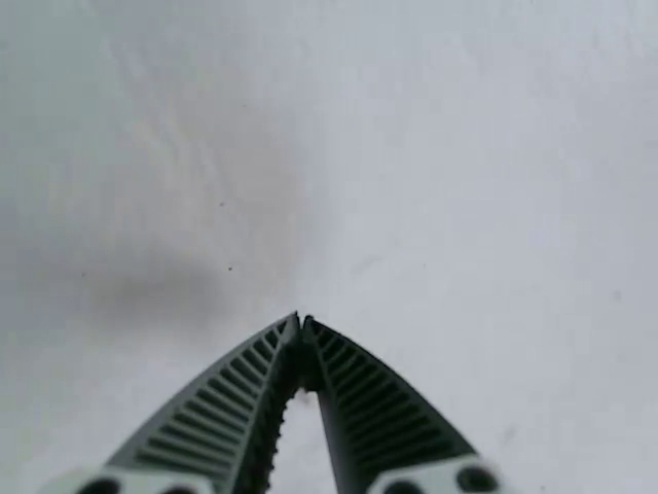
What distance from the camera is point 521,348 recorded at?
6.83 inches

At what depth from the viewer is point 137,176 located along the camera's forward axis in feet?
0.406

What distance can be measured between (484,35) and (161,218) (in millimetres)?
133

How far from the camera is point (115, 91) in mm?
123

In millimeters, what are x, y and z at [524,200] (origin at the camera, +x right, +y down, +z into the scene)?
(74, -18, 177)

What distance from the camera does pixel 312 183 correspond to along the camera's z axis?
14.3 centimetres

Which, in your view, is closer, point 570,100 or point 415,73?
point 415,73

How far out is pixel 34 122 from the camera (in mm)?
115

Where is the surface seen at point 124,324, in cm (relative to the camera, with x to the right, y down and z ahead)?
(-5.3, 2.0, 12.1)

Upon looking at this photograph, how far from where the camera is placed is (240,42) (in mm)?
136

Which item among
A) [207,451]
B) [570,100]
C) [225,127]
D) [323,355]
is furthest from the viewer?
[570,100]

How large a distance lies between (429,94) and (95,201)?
0.366 ft

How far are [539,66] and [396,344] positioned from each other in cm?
12.3

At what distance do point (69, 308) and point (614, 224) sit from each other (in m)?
0.202

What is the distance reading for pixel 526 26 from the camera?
0.181 meters

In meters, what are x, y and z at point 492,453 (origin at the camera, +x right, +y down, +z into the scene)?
(0.059, 0.074, 0.166)

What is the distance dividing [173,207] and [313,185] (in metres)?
0.042

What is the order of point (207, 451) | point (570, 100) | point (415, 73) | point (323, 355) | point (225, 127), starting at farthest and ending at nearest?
point (570, 100)
point (415, 73)
point (225, 127)
point (323, 355)
point (207, 451)

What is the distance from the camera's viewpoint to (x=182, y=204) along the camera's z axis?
12.8 cm

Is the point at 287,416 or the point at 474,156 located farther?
the point at 474,156

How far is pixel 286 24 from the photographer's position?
0.142 m

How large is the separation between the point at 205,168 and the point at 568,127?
145mm
